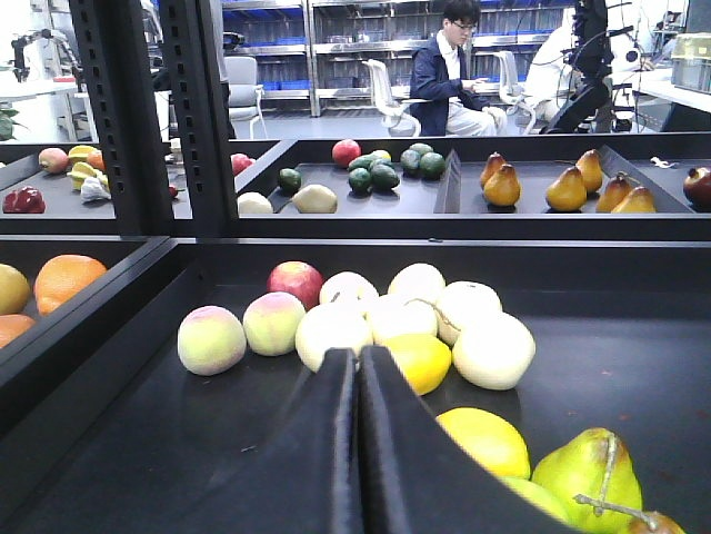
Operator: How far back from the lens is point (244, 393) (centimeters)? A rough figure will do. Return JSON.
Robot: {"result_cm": 61}
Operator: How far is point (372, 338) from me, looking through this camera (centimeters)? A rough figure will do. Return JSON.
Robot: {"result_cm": 63}
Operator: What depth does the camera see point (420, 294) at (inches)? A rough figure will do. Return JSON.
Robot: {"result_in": 27}
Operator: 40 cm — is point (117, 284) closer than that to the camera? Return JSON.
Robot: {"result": false}
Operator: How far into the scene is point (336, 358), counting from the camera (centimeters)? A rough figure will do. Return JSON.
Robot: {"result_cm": 11}
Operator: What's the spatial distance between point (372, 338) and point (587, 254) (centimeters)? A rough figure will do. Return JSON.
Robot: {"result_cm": 36}
